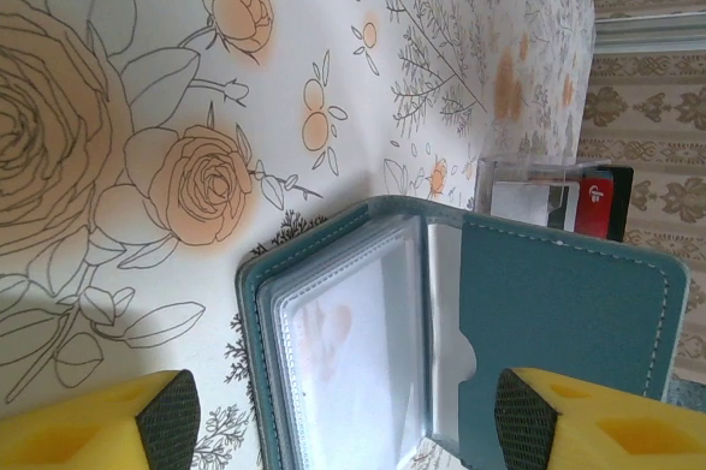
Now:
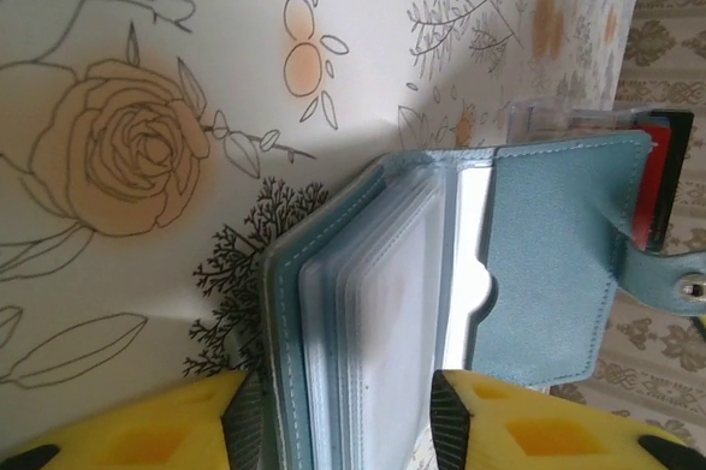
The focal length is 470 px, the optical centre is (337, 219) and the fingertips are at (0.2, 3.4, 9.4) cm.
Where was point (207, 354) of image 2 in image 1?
[241, 342]
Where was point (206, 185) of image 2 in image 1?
[248, 213]
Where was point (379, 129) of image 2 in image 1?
[369, 176]
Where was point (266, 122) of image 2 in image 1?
[289, 168]
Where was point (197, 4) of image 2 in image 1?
[250, 87]
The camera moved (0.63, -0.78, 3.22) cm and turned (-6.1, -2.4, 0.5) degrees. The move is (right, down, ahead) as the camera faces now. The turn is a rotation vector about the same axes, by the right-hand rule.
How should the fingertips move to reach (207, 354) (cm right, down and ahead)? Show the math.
Same point in image 1: (241, 342)
Lens distortion: small
With the camera's turn undone = (241, 342) rotated by (6.1, 2.4, -0.5) degrees = (264, 290)
Disparity in y = 290 − 354 = -64 px
Pixels from centre = 290 − 219 = 71 px
Depth = (focal length × move down − pixels from centre × move ahead) ÷ disparity = (470 × (-0.78) − 71 × 3.22) ÷ (-64) = (-366.6 − 228.62) ÷ (-64) = -595.22 ÷ (-64) = 9.3 cm
Right of the camera = (x − centre x) × depth ÷ focal length = (207 − 337) × 9.3 ÷ 470 = -2.6 cm
Down from the camera = (y − centre y) × depth ÷ focal length = (354 − 219) × 9.3 ÷ 470 = 2.7 cm
From the fingertips = (right, down, depth) − fingertips = (-2.6, 2.7, 9.3) − (0.2, 3.4, 9.4) = (-2.8, -0.7, -0.1) cm
Between the fingers? maybe
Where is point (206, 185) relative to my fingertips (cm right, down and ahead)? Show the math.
Same point in image 1: (248, 213)
Lens distortion: small
With the camera's turn undone = (248, 213) rotated by (6.1, 2.4, -0.5) degrees = (267, 164)
Disparity in x = 267 − 206 = 61 px
Pixels from centre = 267 − 337 = -70 px
Depth = (focal length × move right − pixels from centre × move ahead) ÷ disparity = (470 × 0.63 − (-70) × 3.22) ÷ 61 = (296.1 − (-225.4)) ÷ 61 = 521.5 ÷ 61 = 8.5 cm
Right of the camera = (x − centre x) × depth ÷ focal length = (206 − 337) × 8.5 ÷ 470 = -2.4 cm
Down from the camera = (y − centre y) × depth ÷ focal length = (185 − 219) × 8.5 ÷ 470 = -0.6 cm
From the fingertips = (right, down, depth) − fingertips = (-2.4, -0.6, 8.5) − (0.2, 3.4, 9.4) = (-2.6, -4.0, -0.9) cm
Between the fingers? no
